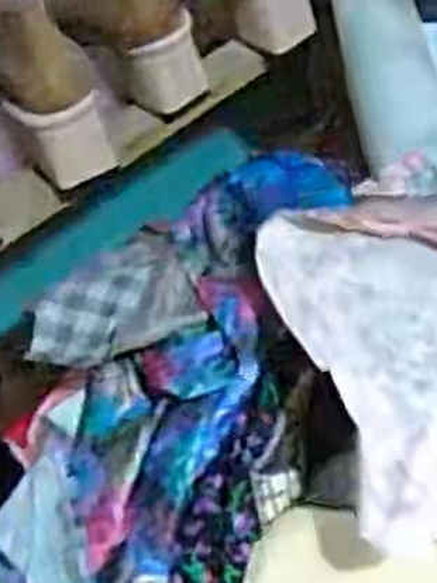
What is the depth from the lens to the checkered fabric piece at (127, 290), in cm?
62.0
